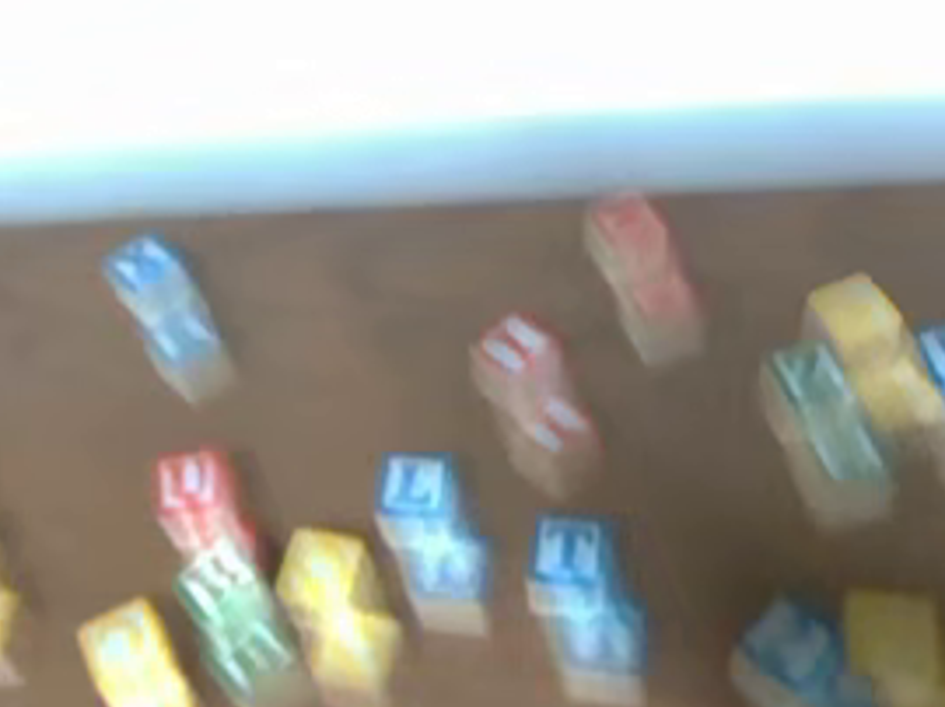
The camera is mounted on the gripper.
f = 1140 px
1. Which piece, left or right, would the yellow cube located at <894, 635> land in if the picture were sliced top to bottom at a point between the yellow cube located at <894, 635> and the blue-faced cube located at <575, 547>?
right
2. A hand sweeping in sideways from the left side of the frame would come level with which one first, the yellow cube located at <894, 635> or the blue-faced cube located at <575, 547>?
the blue-faced cube
